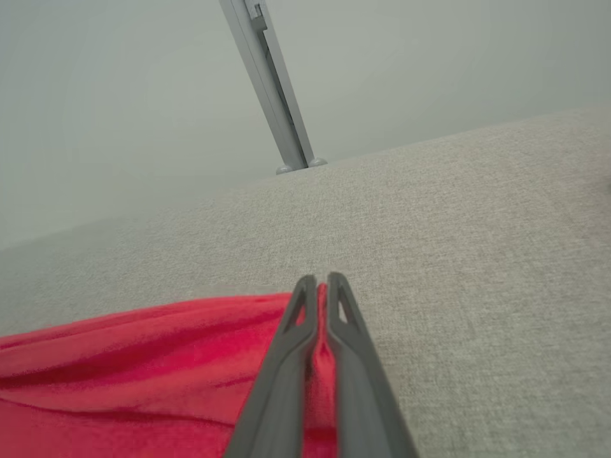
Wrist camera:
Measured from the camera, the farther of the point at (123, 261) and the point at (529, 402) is the point at (123, 261).
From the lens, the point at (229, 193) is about 33.0 cm away.
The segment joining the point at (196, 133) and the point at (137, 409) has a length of 60.8 cm.
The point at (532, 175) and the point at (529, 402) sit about 15.2 cm from each other.
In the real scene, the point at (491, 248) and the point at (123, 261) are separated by 27.0 cm, point to point.
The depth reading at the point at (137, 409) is 12.9 cm.
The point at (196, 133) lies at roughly 65.5 cm from the camera.
